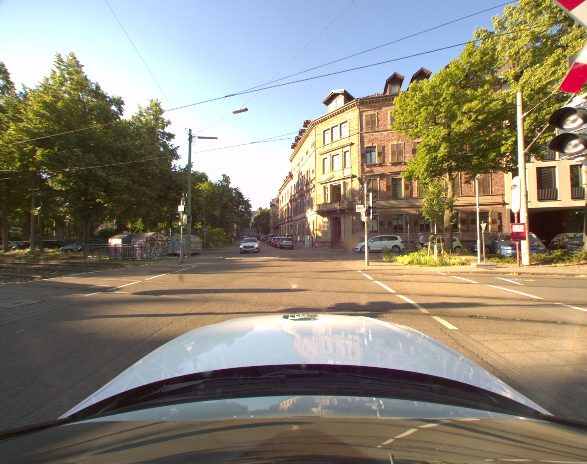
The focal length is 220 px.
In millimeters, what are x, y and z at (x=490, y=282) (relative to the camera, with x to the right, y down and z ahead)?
(5918, 1578, 6726)

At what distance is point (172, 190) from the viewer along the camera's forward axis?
841 inches

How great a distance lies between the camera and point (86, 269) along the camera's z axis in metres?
12.8

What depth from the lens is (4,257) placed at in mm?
18860

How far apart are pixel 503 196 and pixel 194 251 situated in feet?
96.8

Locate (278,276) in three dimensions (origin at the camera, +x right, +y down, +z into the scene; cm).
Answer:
(-71, 172, 828)

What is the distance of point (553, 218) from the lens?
23.9 m

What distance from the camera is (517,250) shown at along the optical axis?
1152 centimetres

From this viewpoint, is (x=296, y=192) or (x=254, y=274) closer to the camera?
(x=254, y=274)

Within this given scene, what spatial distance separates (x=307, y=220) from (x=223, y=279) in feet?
86.3

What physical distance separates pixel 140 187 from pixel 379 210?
23.8 meters

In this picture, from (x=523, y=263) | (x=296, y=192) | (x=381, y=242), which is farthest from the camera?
(x=296, y=192)

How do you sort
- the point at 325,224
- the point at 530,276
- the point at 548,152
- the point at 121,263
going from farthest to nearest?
the point at 325,224, the point at 121,263, the point at 530,276, the point at 548,152

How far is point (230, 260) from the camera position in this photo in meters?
15.0

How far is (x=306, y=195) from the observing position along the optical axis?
111ft

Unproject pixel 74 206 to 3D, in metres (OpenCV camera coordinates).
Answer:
(-17.19, -1.84, 16.92)

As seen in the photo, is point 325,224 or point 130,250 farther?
point 325,224

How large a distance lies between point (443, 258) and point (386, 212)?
44.2 feet

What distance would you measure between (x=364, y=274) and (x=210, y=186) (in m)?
42.1

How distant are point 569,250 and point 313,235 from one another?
2324cm

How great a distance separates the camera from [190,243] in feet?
56.8

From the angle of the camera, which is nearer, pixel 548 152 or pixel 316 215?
pixel 548 152

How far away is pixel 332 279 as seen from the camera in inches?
300
